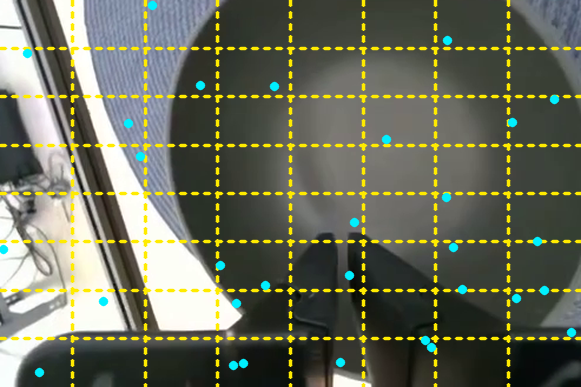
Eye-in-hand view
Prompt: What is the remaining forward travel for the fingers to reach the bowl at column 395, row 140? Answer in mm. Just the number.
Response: 69

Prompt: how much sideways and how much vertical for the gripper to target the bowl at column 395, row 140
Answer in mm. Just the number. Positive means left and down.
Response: -31, -14

